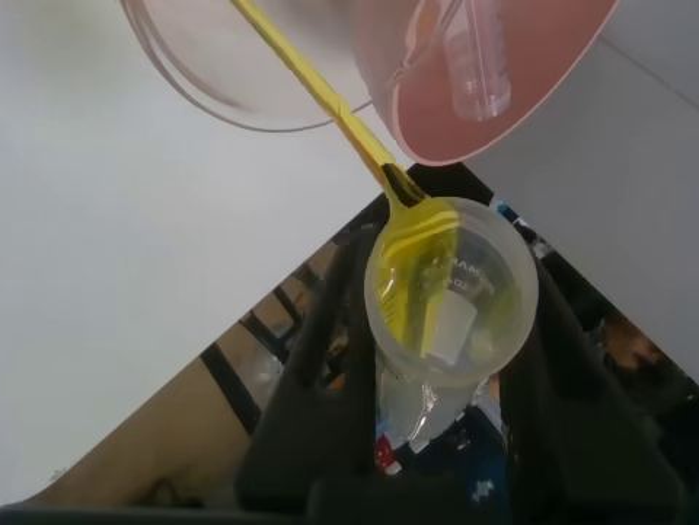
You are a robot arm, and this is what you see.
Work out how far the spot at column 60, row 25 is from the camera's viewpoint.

16.3 cm.

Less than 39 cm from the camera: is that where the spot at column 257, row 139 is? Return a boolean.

True

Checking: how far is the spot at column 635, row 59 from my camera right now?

35.5 cm.

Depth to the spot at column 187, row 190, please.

25.4 cm.

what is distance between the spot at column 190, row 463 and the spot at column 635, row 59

211.8 cm.

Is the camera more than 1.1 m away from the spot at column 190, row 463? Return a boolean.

True

